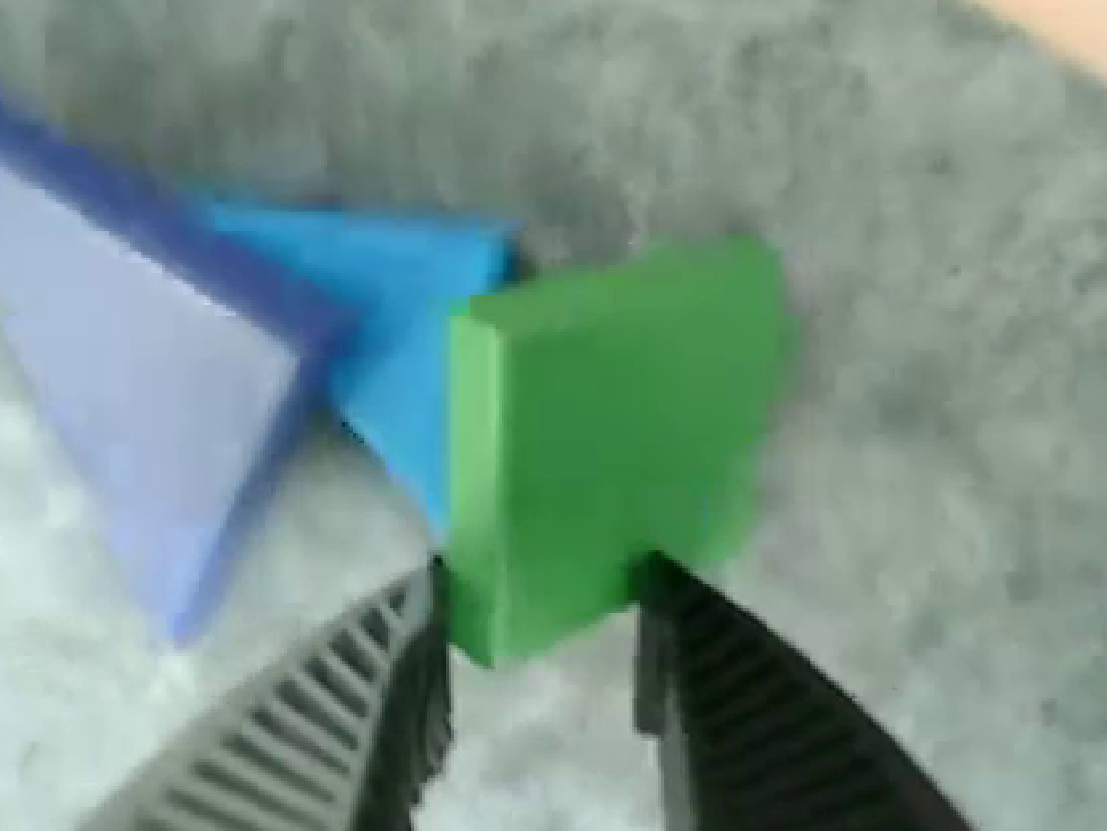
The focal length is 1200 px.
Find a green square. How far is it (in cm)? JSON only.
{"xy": [611, 388], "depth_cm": 11.2}
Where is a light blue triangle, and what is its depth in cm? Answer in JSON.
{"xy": [404, 269], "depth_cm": 12.1}
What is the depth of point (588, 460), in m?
0.11
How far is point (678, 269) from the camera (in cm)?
11.7
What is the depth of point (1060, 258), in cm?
12.5
